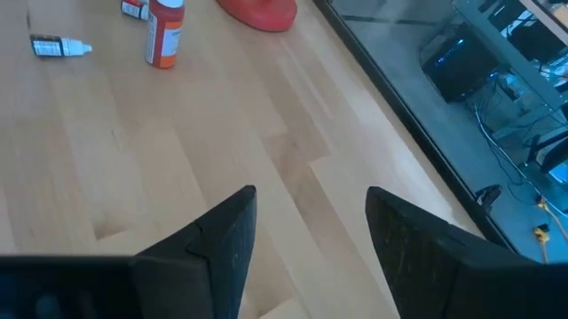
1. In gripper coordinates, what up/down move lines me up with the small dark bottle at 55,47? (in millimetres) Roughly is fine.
61 up
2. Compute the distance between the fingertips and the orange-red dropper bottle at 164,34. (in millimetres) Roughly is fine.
280
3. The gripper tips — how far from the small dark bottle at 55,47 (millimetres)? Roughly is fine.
318
